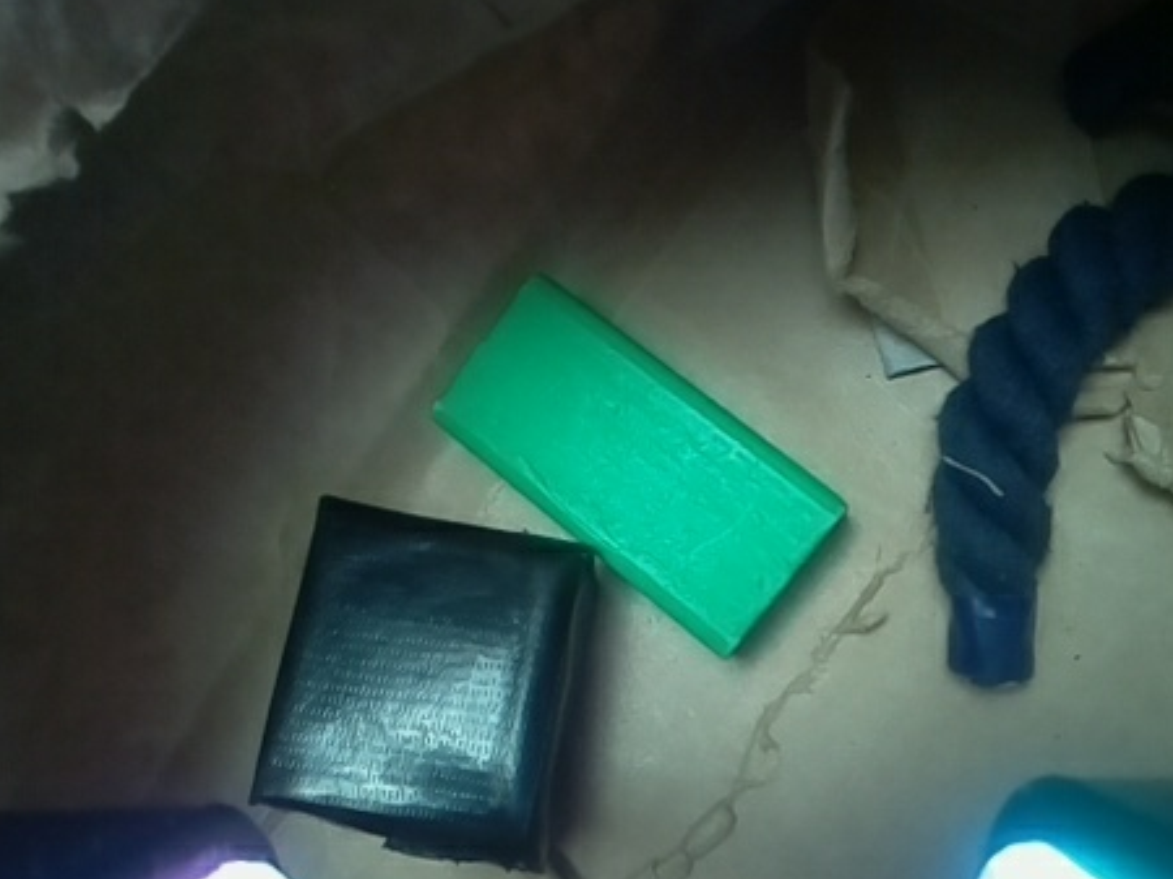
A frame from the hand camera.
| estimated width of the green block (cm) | 3 |
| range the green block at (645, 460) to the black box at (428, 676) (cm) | 4 |
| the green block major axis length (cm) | 6 |
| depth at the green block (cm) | 13 |
